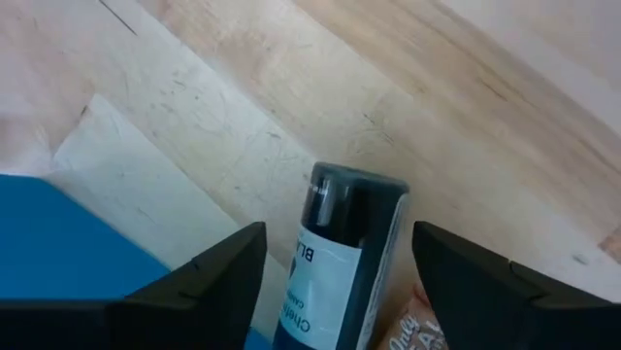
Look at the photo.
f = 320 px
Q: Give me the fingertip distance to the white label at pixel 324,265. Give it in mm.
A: 15
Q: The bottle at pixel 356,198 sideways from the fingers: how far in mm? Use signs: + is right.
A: 3
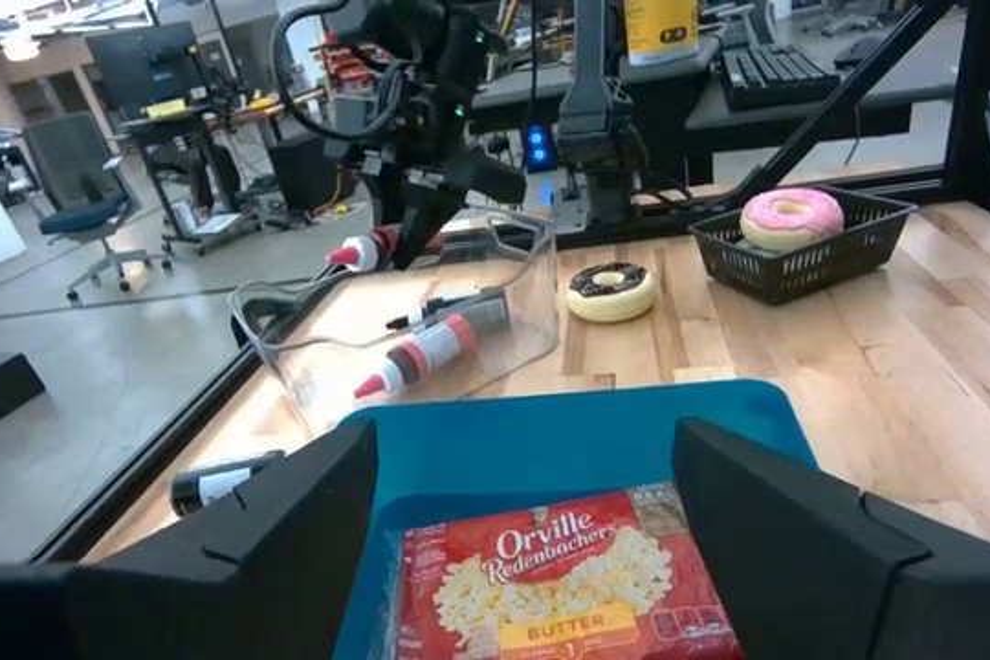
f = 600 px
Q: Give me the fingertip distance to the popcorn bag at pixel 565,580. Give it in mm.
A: 210
